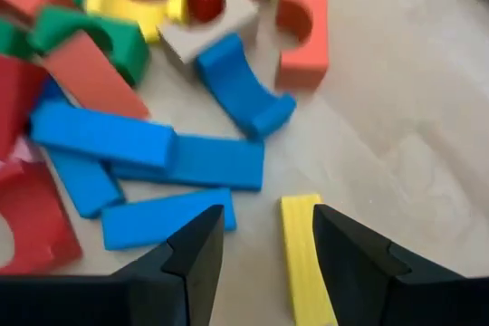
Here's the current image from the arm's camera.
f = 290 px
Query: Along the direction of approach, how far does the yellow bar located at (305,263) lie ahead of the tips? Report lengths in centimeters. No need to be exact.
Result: 4 centimeters.
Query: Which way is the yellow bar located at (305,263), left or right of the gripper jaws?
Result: Right.
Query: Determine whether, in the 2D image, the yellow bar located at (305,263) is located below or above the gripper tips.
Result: Below.
